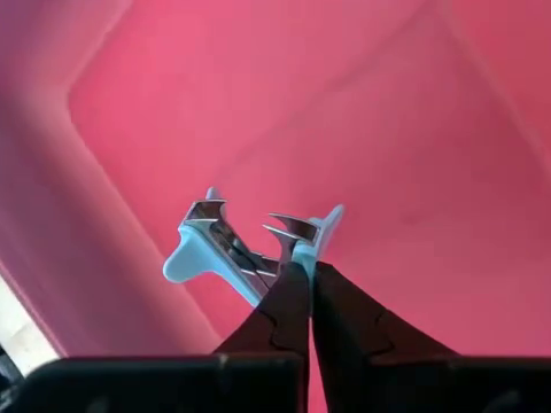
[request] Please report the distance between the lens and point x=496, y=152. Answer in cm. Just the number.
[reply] 12.2
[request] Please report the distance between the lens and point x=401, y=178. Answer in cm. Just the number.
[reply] 13.6
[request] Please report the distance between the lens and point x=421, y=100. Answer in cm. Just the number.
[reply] 12.5
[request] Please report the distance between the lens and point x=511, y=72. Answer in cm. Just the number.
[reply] 11.4
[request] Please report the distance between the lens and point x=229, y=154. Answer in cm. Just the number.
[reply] 15.9
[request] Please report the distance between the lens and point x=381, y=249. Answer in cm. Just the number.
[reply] 14.7
